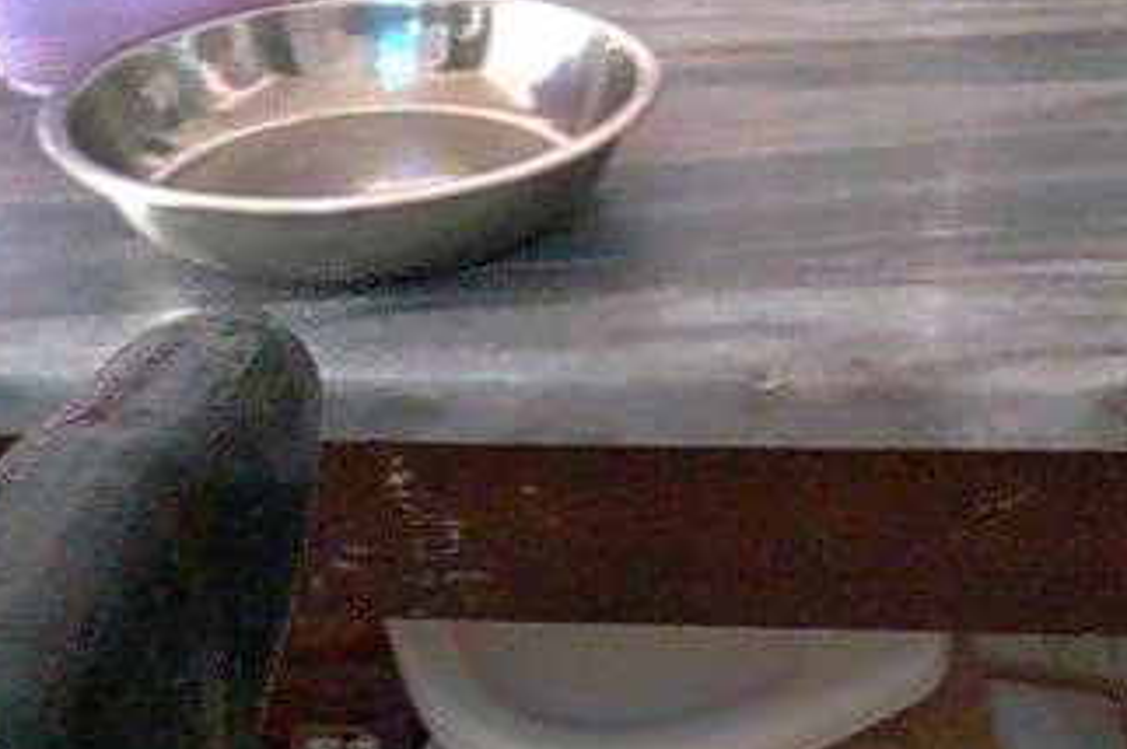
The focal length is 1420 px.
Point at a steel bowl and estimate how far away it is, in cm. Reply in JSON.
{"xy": [358, 138], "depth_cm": 35.8}
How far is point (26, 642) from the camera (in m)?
0.062
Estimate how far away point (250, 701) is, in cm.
8.7
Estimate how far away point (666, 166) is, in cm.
36.1
